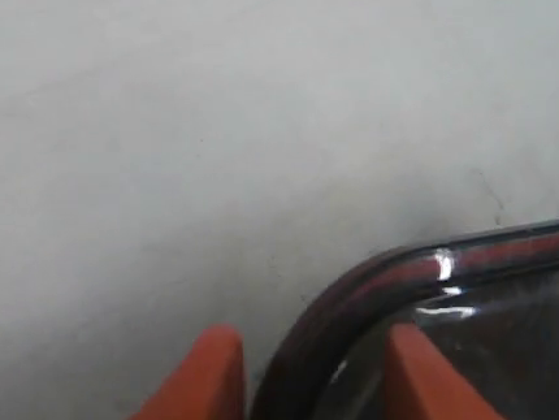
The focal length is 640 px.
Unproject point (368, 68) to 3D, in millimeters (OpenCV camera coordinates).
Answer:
(45, -71, 320)

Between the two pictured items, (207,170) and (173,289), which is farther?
(207,170)

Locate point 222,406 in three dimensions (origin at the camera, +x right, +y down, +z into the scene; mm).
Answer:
(-9, 30, 99)

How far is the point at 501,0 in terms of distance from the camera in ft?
1.441

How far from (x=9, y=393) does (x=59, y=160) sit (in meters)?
0.069

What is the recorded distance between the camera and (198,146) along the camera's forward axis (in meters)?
0.237

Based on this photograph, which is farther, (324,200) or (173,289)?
(324,200)

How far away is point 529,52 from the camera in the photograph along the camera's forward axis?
0.445 metres

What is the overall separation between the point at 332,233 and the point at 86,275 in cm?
10.9

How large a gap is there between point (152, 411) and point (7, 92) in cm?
14.2

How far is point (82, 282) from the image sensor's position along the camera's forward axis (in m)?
0.194

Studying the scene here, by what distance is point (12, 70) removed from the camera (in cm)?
20.0

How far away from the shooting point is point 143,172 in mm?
219

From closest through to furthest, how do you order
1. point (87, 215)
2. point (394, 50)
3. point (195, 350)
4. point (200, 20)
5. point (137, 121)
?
1. point (195, 350)
2. point (87, 215)
3. point (137, 121)
4. point (200, 20)
5. point (394, 50)

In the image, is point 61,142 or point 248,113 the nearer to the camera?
point 61,142

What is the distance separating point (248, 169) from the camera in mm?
249

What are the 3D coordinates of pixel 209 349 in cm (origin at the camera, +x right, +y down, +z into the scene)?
(-1.1, 2.3, 10.5)

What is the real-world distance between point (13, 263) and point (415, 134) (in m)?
0.213

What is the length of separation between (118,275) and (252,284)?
52mm

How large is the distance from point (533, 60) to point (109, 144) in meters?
0.341

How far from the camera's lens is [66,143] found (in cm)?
20.4

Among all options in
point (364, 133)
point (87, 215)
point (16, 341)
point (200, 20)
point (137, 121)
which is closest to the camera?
point (16, 341)

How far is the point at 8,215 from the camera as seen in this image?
7.34 inches
